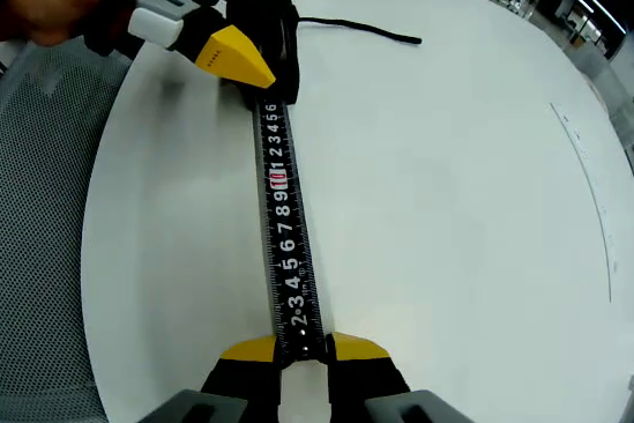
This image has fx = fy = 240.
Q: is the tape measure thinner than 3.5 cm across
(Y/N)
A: Y.
